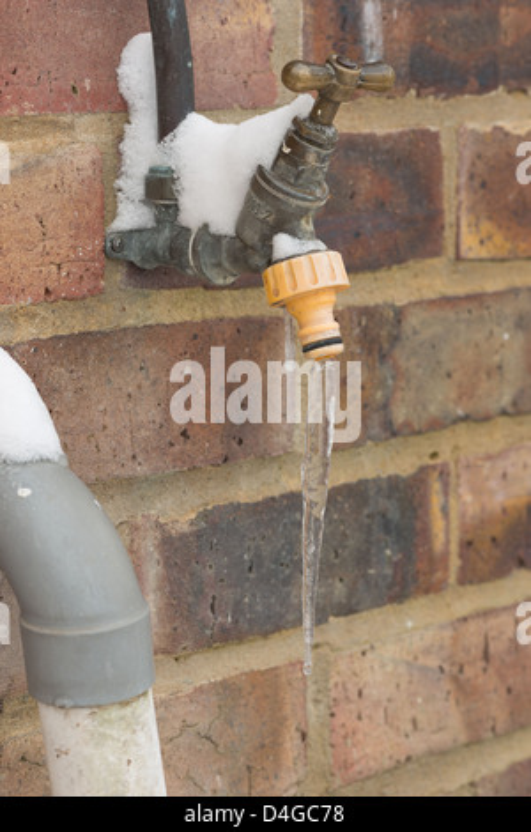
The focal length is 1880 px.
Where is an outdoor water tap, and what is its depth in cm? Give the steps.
Position in the image: (266, 206)
Edge pixels: (227, 284), (333, 57)
Apparent span = √((333 − 227)² + (284 − 57)²) = 251 px
Real span ≈ 14.2 cm
Depth = focal length × real span / apparent span = 1880 × 14.2 / 251 = 106.4 cm
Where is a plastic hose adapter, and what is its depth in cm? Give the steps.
Position in the image: (310, 298)
Edge pixels: (300, 257), (326, 360)
Apparent span = √((326 − 300)² + (360 − 257)²) = 106 px
Real span ≈ 6.0 cm
Depth = focal length × real span / apparent span = 1880 × 6.0 / 106 = 106.4 cm
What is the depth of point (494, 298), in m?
1.364
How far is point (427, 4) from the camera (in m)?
1.284
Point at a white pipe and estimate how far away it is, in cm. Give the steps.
Position in the image: (103, 749)
Edge pixels: (45, 742), (160, 756)
Apparent span = √((160 − 45)² + (756 − 742)²) = 116 px
Real span ≈ 6.2 cm
Depth = focal length × real span / apparent span = 1880 × 6.2 / 116 = 100.5 cm
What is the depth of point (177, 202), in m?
1.156
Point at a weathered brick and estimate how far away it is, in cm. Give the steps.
Position in the image: (264, 558)
Edge pixels: (144, 590), (445, 526)
Apparent span = √((445 − 144)² + (590 − 526)²) = 308 px
Real span ≈ 20.9 cm
Depth = focal length × real span / apparent span = 1880 × 20.9 / 308 = 127.6 cm
